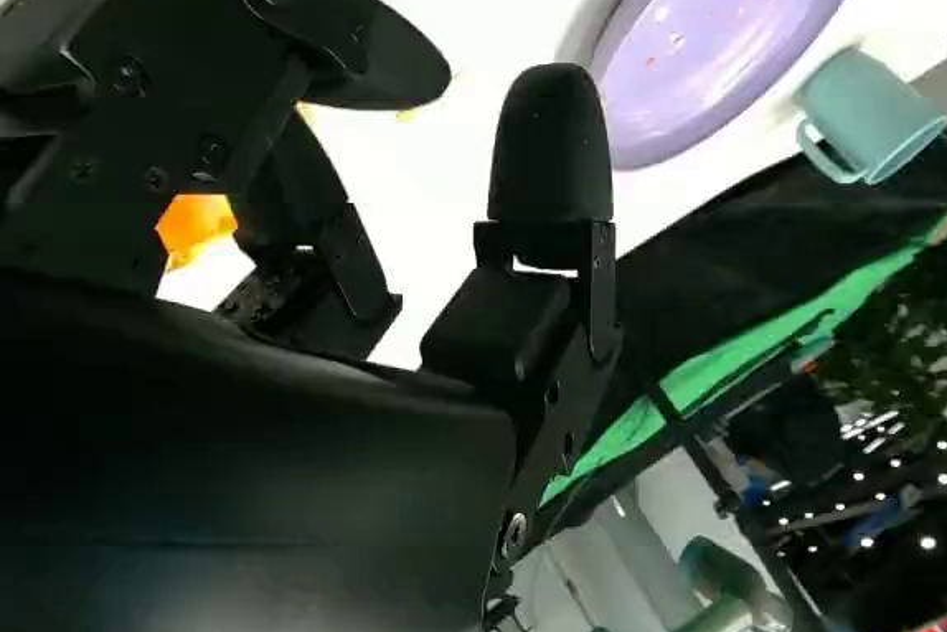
<question>Can you tell whether the mug at x=866, y=114 is broader than 20 cm? True or false?</question>
<answer>false</answer>
<question>What's the depth of the plate at x=743, y=9 in this frame?</question>
<answer>37.3 cm</answer>
<question>What is the distance between the plate at x=743, y=9 and the mug at x=866, y=114, measured point to point?</question>
<answer>21.4 cm</answer>
